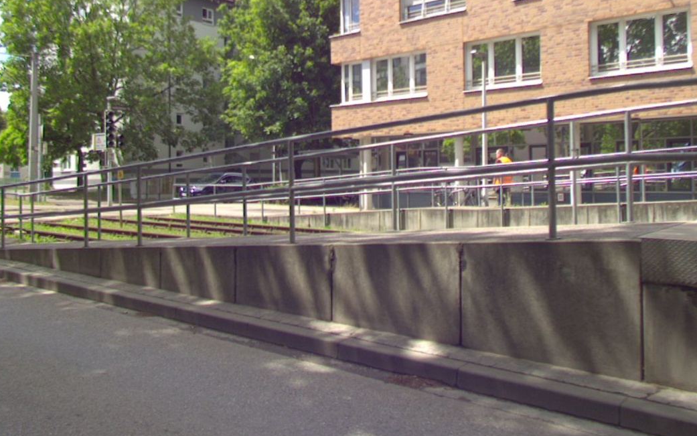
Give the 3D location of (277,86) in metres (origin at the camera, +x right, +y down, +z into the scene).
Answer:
(-3.15, -5.65, 29.06)

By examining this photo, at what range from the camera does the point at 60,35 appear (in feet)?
108

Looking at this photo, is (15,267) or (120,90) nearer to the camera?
(15,267)

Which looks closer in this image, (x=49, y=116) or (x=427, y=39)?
(x=427, y=39)

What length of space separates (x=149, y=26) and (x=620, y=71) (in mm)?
28057

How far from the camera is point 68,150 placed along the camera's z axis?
42.7 meters

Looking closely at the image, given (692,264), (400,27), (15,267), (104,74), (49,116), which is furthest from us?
(49,116)

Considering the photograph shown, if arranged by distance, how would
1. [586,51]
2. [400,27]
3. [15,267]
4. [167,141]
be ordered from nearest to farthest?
[15,267] → [586,51] → [400,27] → [167,141]

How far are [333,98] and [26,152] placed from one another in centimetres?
2080

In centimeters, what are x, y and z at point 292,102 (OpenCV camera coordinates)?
(-242, -487, 2868)

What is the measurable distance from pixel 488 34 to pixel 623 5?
4282 millimetres

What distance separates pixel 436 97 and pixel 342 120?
14.2 feet

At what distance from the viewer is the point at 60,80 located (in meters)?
34.1

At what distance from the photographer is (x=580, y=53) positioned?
66.5 ft

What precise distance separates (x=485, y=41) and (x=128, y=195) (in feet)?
76.5

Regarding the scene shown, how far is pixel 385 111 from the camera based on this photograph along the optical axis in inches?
983

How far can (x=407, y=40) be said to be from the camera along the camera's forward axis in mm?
24058

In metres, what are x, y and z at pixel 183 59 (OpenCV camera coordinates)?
(-9.96, -9.22, 39.15)

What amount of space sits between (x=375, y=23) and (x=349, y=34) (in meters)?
1.56

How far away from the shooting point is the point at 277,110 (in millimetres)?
29051

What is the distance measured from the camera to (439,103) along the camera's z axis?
77.0ft

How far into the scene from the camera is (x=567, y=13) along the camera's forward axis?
67.2 feet

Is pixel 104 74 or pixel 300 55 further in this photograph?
pixel 104 74
